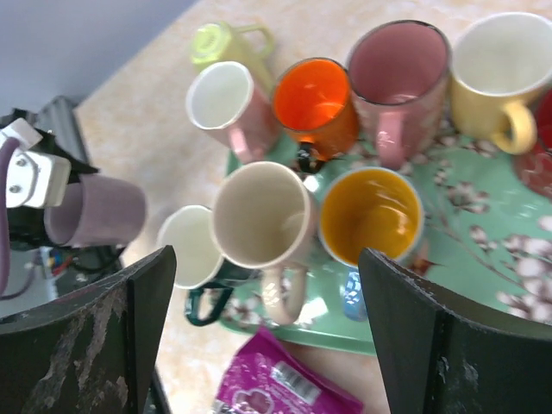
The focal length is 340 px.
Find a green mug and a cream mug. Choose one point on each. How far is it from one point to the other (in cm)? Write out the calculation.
Green mug: pixel (202, 267), depth ≈ 35.6 cm
Cream mug: pixel (265, 211), depth ≈ 35.8 cm
Offset in the image plane ≈ 8.9 cm
Depth offset = 35.8 - 35.6 = 0.2 cm
Distance = √(offset in the image plane² + depth offset²) = √(8.9² + 0.2²) = 8.9 cm
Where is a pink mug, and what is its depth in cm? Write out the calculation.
Position in the image: (227, 105)
Edges: (197, 77), (276, 141)
Span in pixels = √((276 - 197)² + (141 - 77)²) = 102 px
True span ≈ 12.1 cm
Distance from the camera = focal length × true span / span in pixels = 340 × 12.1 / 102 = 40.3 cm
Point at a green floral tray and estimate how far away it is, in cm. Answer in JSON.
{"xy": [487, 243], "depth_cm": 33.6}
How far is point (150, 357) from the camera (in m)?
0.12
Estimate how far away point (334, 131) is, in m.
0.36
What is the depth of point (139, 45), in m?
0.67
